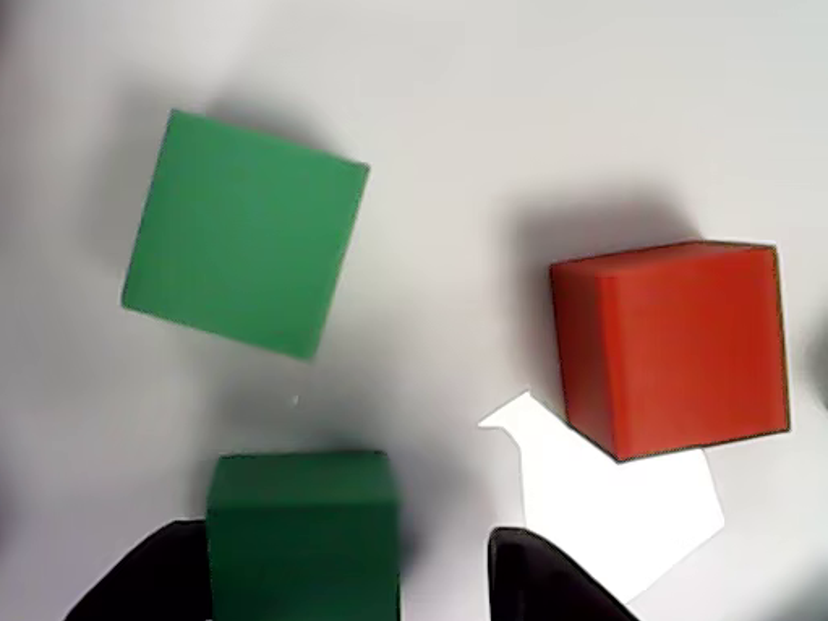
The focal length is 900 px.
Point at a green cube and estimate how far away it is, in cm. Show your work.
Pixel: (250, 213)
Opposite edges: (145, 206), (341, 263)
Span in the image = sqrt((341 - 145)^2 + (263 - 206)^2) = 204 px
True span: about 2.1 cm
Distance from the camera = focal length * true span / span in the image = 900 * 2.1 / 204 = 9.3 cm
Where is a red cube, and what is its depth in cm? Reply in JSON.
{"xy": [671, 342], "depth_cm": 9.4}
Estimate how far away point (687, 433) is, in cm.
9.5
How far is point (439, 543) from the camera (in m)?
0.115
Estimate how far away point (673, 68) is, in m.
0.108
